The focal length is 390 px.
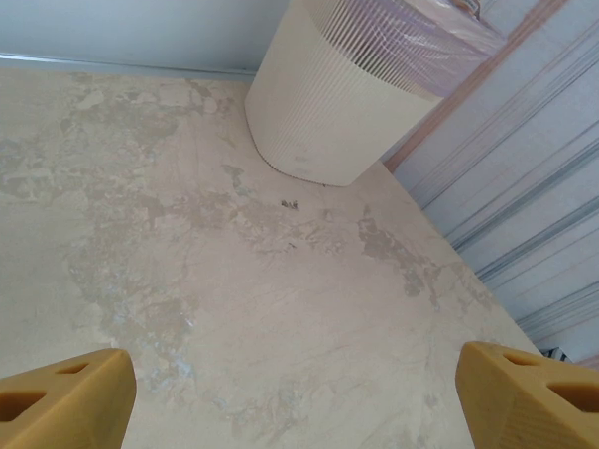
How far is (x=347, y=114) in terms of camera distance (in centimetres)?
50.8

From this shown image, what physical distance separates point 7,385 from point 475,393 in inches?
3.79

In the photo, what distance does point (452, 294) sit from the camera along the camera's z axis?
64.4 cm

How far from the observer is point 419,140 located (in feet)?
2.67

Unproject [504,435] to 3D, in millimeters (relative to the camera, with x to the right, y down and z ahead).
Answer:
(40, 41, 76)

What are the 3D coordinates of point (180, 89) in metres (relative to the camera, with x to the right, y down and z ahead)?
(-0.181, -0.206, 0.582)

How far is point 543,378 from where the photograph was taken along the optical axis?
0.237ft

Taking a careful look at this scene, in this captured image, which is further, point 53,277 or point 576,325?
point 576,325

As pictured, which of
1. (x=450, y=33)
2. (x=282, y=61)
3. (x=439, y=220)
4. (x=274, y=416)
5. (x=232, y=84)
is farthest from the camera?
(x=439, y=220)

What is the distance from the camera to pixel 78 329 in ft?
1.02

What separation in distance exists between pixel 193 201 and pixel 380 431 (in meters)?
0.33

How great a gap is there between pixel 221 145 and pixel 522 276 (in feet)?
1.98

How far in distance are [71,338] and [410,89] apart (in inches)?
18.10

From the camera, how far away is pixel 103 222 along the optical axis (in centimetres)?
38.1

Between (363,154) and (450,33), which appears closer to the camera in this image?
(450,33)

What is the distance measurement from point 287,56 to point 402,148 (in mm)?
418

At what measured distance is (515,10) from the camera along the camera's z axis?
658 mm

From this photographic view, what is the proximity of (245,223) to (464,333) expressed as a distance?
1.237ft

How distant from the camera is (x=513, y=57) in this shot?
26.60 inches

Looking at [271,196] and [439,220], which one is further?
[439,220]

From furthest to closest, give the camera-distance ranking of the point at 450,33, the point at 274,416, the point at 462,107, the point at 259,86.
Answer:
the point at 462,107 → the point at 259,86 → the point at 450,33 → the point at 274,416

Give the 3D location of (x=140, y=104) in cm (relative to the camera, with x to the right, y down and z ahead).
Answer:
(-21.6, -16.3, 51.4)

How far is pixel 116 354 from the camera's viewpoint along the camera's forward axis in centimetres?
8.6
